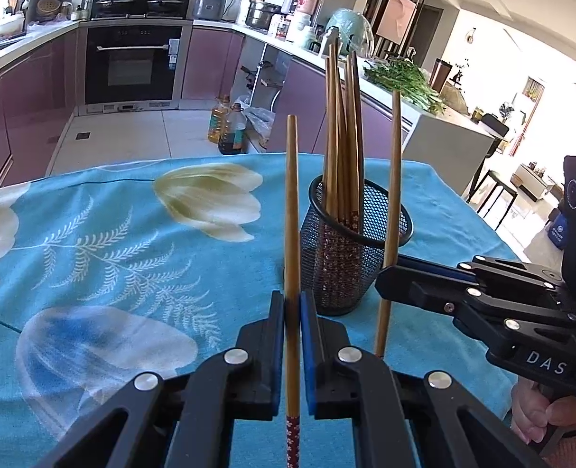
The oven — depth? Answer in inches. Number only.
67
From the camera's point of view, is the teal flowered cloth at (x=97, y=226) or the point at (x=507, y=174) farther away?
point at (x=507, y=174)
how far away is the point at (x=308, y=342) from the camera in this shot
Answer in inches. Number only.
3
